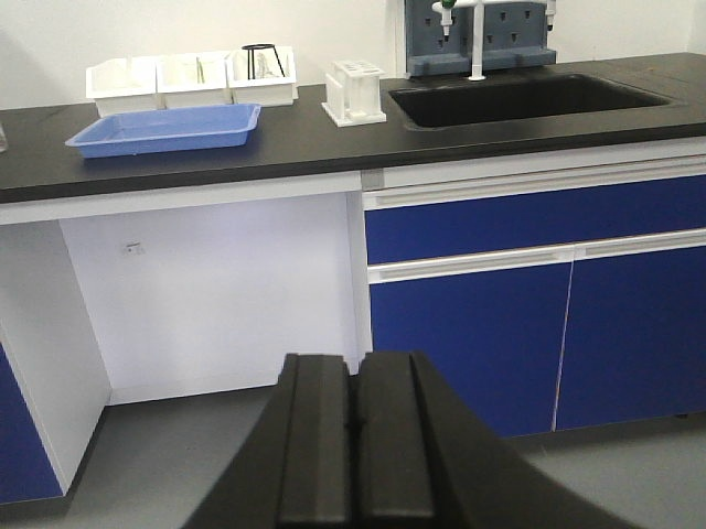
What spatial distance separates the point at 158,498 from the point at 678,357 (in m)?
1.172

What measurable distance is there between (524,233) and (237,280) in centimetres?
72.0

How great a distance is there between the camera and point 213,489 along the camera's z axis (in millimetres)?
73

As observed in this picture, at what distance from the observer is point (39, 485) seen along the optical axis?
1.141 meters

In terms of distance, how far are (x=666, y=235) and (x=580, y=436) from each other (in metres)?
0.538

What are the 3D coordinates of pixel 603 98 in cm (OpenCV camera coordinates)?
(59.8, -35.3, 130.3)

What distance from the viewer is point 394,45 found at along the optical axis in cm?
152.6

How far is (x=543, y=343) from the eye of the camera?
43.48 inches

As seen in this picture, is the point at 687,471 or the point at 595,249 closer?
the point at 595,249

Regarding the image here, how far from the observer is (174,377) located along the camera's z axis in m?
1.475

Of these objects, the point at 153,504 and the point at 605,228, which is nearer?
the point at 605,228

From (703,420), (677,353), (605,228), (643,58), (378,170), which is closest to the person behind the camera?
(378,170)

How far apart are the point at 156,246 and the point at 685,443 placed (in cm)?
131.1

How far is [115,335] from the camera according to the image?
55.28 inches

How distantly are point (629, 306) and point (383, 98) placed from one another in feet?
2.261

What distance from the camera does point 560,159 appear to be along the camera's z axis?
93.9 cm

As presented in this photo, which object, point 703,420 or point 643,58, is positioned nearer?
point 703,420

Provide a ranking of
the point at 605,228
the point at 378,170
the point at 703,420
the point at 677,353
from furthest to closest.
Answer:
the point at 703,420
the point at 677,353
the point at 605,228
the point at 378,170

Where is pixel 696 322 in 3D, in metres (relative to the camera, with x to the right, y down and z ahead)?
(0.706, 0.156, 1.124)

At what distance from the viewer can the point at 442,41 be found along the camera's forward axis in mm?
1507

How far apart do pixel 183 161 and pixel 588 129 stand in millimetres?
691

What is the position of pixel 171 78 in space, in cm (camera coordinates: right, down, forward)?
(-44.5, -41.5, 135.0)

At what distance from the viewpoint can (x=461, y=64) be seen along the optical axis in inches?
57.38
